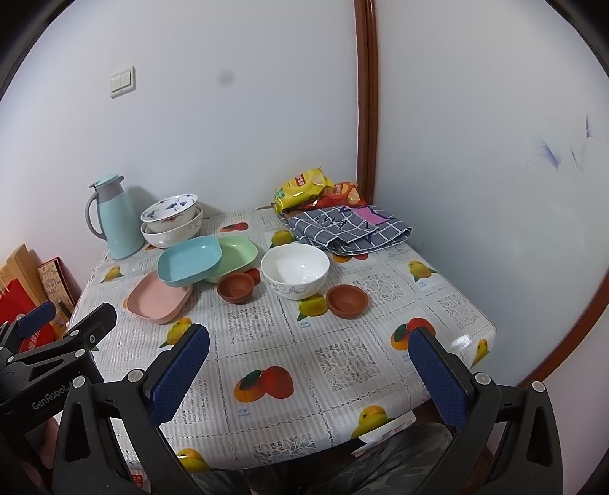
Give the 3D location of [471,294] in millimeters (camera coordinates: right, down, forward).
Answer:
(426, 91, 504)

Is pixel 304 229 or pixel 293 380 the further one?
pixel 304 229

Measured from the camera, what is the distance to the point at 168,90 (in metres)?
0.466

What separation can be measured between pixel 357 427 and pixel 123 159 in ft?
2.885

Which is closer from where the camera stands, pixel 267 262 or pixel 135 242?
pixel 267 262

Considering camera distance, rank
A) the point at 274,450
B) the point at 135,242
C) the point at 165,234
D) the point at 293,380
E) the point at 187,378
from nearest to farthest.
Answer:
the point at 187,378, the point at 274,450, the point at 293,380, the point at 165,234, the point at 135,242

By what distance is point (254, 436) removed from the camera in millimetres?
226

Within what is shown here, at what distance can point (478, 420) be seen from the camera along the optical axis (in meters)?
0.044

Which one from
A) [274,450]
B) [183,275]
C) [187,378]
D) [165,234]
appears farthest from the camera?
[165,234]

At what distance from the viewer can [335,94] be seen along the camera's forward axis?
0.660 m

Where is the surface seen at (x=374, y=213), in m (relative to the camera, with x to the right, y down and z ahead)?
(0.181, -0.128, 0.623)

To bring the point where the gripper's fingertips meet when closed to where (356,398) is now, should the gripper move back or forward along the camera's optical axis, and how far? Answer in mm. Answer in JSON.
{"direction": "forward", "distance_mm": 141}

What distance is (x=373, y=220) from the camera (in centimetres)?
59.8

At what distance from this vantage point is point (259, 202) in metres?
0.780

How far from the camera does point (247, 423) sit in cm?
24.0

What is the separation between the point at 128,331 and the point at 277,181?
0.639m

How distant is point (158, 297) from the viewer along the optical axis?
1.357 feet

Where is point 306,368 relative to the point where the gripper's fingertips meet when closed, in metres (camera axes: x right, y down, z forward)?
(-0.005, 0.119, 0.184)

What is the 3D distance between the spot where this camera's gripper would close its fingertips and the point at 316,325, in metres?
0.257

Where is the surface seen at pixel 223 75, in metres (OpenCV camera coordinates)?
(-0.257, -0.554, 0.509)

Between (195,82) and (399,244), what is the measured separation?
75.4cm

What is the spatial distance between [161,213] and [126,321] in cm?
38.3

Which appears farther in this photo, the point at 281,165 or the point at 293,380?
the point at 281,165

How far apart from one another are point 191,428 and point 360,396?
0.766 ft

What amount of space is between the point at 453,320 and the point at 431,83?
58.8 centimetres

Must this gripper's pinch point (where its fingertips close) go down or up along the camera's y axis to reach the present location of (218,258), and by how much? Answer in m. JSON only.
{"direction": "up", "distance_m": 0.039}

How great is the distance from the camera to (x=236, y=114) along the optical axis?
23.52 inches
